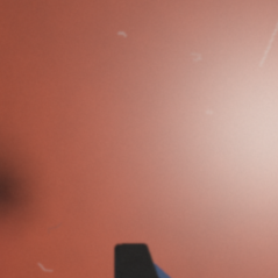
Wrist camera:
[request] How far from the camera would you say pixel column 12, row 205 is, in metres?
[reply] Close to 0.193m.
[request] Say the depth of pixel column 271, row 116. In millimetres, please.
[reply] About 198mm from the camera.
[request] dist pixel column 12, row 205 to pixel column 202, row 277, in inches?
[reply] About 3.1in.
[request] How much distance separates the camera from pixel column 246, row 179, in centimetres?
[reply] Looks like 20.1cm.
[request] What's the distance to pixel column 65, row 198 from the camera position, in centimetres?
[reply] Pixel column 65, row 198 sits about 19.5cm away.
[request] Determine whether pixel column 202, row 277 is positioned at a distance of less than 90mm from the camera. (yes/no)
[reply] no
